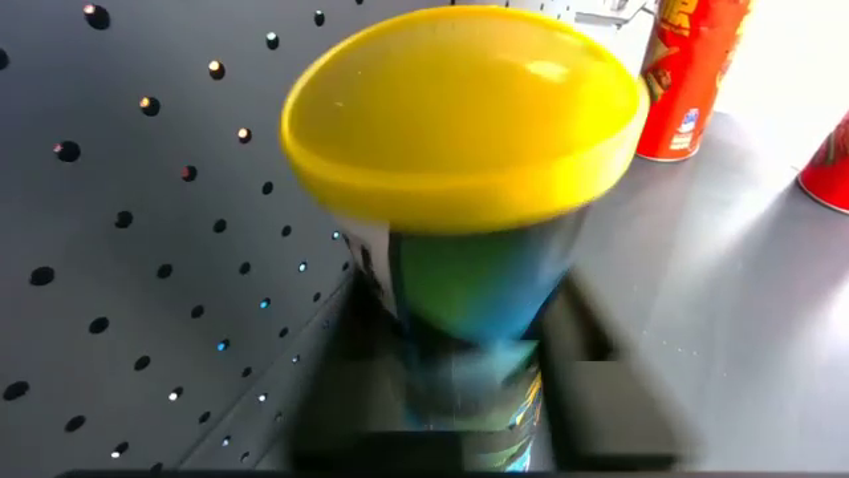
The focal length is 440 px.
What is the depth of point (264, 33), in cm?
15.2
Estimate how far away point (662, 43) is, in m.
0.318
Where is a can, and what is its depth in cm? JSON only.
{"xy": [699, 25], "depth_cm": 29.3}
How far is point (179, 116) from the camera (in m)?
0.136
